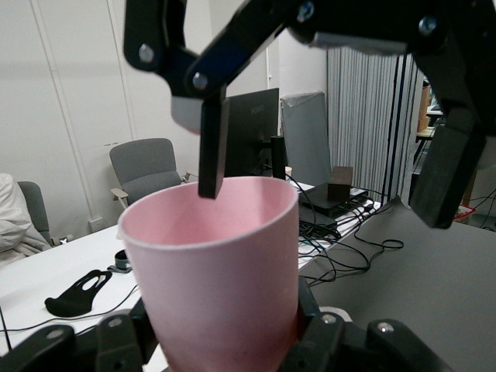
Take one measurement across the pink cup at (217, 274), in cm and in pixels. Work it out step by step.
Physical size ~ 5.7 cm
Edge pixels: (135, 274), (297, 274)
Size in pixels = 297 - 135 = 162 px
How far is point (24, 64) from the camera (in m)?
1.696
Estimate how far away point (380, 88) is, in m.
2.158
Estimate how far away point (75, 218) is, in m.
2.070
